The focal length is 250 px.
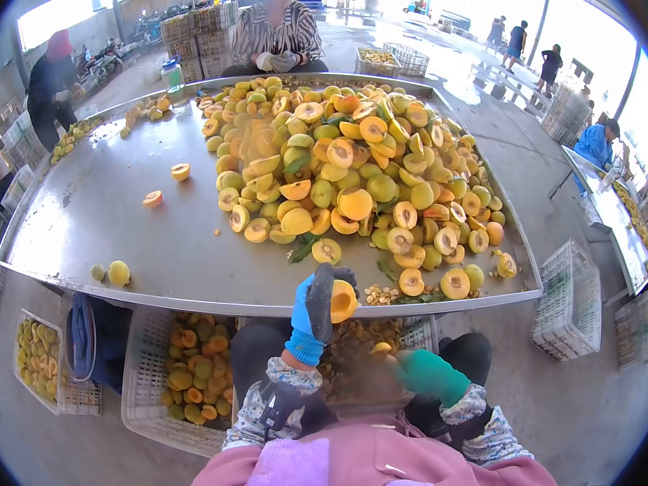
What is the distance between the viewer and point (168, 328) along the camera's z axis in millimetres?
689

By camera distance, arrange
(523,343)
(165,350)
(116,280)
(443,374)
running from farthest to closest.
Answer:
(523,343) > (165,350) > (116,280) > (443,374)

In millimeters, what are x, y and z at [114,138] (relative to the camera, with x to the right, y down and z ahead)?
(-1022, -516, 816)

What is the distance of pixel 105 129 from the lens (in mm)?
873

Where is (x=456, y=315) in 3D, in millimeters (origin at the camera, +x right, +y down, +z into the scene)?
(544, 296, 892)

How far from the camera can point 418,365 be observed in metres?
0.353

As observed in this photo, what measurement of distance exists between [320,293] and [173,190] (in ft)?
1.920

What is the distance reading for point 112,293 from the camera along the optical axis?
0.400m

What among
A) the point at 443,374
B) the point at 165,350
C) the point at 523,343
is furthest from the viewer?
the point at 523,343

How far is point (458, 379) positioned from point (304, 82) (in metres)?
1.241

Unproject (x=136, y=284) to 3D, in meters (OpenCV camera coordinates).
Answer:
(-0.456, 0.101, 0.477)

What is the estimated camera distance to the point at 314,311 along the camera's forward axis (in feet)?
1.050

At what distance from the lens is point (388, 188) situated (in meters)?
0.528

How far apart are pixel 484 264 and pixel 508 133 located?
82.22 inches

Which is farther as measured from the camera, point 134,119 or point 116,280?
point 134,119

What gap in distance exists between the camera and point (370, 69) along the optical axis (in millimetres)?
1657

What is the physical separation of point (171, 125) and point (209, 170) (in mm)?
468

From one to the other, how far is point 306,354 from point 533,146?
8.982 feet

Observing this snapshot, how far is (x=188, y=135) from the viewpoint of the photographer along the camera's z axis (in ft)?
2.617

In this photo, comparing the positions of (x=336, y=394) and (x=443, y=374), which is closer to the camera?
(x=443, y=374)

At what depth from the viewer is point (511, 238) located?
1.957 ft

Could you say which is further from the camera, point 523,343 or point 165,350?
point 523,343

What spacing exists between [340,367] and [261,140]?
69.1 centimetres
